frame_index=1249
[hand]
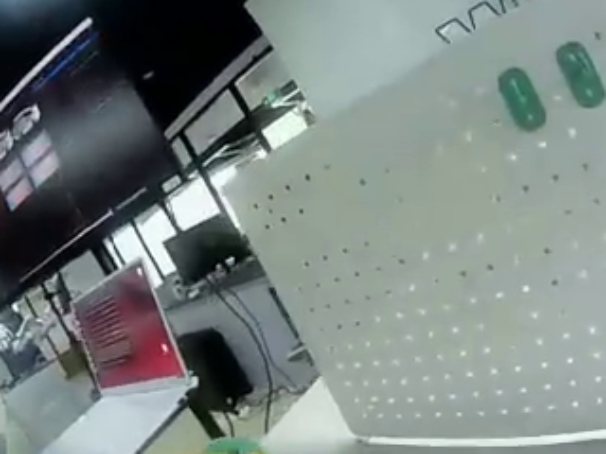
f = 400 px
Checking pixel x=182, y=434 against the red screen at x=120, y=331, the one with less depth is the red screen at x=120, y=331.
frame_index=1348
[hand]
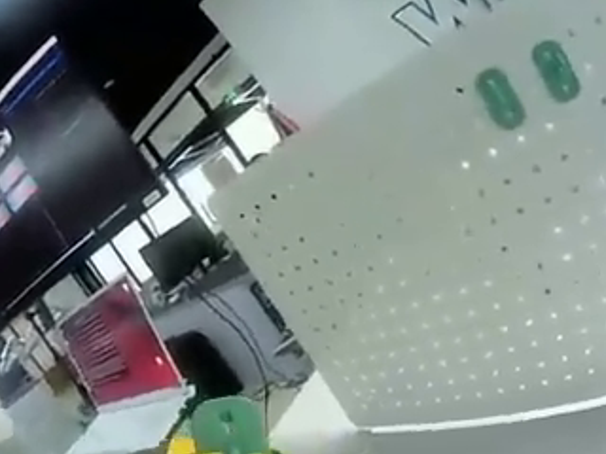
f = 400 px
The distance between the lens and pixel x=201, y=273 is two hundred ninety-nine centimetres.
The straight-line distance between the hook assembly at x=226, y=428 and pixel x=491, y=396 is thirty-six centimetres.
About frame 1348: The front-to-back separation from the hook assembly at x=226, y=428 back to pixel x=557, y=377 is twenty centimetres.
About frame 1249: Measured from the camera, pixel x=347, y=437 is fifty centimetres away.
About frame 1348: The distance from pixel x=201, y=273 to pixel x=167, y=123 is two hundred thirty-one centimetres.
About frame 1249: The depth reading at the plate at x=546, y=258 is twenty-seven centimetres.
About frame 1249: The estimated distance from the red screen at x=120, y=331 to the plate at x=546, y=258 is seventy-four centimetres.
